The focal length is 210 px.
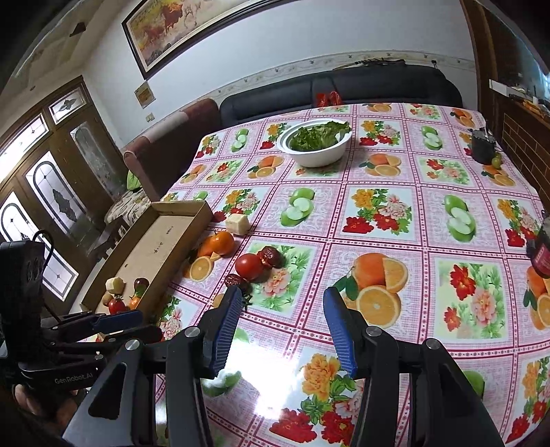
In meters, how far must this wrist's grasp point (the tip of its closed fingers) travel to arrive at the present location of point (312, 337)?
0.092

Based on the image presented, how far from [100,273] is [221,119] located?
5.437ft

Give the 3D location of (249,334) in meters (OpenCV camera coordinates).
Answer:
(-0.033, 0.106, 0.211)

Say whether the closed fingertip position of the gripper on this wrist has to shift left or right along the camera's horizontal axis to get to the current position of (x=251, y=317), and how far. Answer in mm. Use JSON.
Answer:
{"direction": "left", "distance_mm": 34}

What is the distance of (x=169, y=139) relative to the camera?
129.6 centimetres

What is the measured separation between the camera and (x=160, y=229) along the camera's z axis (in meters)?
0.419

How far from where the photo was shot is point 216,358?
68 millimetres

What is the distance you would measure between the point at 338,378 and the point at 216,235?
0.241m

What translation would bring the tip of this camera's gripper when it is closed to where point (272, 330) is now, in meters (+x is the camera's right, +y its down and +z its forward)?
(-0.010, 0.062, 0.079)

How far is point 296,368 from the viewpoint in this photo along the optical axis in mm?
172

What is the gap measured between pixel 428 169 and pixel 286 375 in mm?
382

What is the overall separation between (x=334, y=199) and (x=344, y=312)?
0.248 metres

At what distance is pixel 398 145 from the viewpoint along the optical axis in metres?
0.366

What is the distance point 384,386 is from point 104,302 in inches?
17.18

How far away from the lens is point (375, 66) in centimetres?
99.6

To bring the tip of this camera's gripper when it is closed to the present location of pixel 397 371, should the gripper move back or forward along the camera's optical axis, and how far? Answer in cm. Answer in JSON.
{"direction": "back", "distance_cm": 7.7}

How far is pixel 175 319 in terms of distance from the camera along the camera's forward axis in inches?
9.84

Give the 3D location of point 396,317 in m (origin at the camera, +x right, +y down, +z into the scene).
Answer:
(0.113, 0.079, 0.174)

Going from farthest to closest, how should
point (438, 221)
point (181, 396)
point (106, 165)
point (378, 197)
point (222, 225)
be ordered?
point (106, 165) > point (222, 225) > point (378, 197) > point (438, 221) > point (181, 396)

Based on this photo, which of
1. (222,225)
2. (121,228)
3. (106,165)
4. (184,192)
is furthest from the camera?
(106,165)

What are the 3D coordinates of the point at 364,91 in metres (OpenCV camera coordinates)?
(0.542, -0.936, 1.055)

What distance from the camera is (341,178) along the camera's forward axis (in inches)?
13.58

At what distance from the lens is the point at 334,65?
116.5 centimetres

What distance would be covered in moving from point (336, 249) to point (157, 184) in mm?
1474

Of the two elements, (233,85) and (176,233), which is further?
(233,85)

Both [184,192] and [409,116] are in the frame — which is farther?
[184,192]

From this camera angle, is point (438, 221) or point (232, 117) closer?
point (438, 221)
